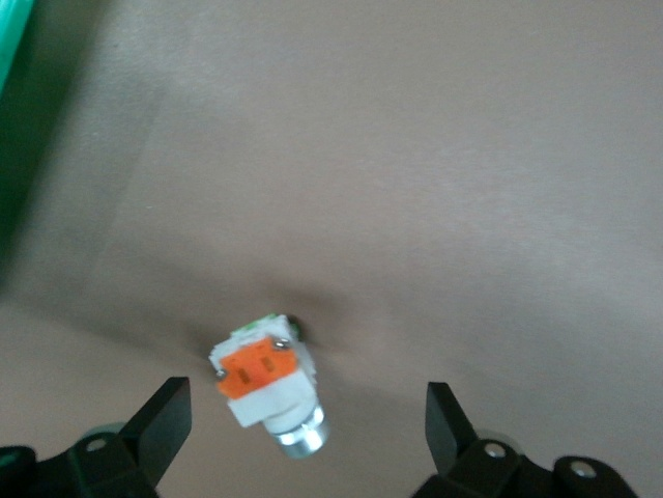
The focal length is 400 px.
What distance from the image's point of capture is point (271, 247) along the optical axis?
0.186 m

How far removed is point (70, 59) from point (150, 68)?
0.031m

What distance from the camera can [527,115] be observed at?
181 mm

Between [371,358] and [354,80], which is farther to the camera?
[371,358]

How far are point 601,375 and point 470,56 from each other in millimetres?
175

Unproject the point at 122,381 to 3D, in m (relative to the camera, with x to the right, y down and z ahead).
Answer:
(-0.104, 0.062, 0.195)

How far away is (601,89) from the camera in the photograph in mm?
181

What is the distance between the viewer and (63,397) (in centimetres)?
19.4

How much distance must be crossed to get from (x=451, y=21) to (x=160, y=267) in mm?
168

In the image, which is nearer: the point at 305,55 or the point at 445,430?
the point at 445,430

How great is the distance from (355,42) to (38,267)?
0.173 metres

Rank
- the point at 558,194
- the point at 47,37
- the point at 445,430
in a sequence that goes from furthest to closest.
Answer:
the point at 558,194, the point at 47,37, the point at 445,430

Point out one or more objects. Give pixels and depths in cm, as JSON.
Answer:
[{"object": "white-bodied button", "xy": [267, 379], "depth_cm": 16.8}]

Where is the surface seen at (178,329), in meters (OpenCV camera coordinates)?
(-0.075, 0.036, 0.191)

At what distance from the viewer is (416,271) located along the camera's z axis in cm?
19.3

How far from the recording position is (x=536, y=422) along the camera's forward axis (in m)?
0.215

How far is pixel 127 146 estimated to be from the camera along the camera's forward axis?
172mm

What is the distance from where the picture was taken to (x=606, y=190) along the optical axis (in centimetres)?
19.1
